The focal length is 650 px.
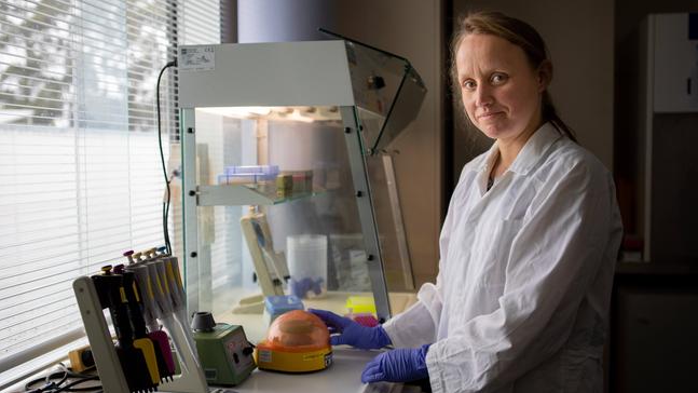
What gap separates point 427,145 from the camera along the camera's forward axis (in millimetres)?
3121

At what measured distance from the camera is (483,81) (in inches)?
63.6

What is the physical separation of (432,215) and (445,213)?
24 cm

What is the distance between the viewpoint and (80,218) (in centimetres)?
194

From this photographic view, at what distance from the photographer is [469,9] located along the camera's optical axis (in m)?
3.91

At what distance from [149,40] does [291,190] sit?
797mm

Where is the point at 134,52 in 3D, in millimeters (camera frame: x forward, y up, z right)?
(2255, 501, -746)

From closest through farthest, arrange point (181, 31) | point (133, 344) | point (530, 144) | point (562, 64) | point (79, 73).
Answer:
point (133, 344) → point (530, 144) → point (79, 73) → point (181, 31) → point (562, 64)

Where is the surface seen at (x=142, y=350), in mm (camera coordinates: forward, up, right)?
(1282, -304, -407)

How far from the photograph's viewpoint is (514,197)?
5.19 feet

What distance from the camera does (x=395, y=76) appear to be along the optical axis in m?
2.18

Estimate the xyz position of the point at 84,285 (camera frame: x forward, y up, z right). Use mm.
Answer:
(1217, -167, -496)

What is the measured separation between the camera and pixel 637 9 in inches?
159

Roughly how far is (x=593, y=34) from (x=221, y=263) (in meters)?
2.60

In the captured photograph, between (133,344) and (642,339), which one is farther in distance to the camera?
(642,339)

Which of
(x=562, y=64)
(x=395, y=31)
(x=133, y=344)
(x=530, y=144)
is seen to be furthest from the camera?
(x=562, y=64)

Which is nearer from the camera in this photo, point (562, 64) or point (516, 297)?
point (516, 297)

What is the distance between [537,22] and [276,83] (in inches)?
94.7

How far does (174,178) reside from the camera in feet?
7.75

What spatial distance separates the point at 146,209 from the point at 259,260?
17.9 inches

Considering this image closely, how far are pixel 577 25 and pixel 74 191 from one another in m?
2.91

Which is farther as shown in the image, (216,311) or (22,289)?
(216,311)

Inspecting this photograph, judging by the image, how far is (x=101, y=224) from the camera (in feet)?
6.71
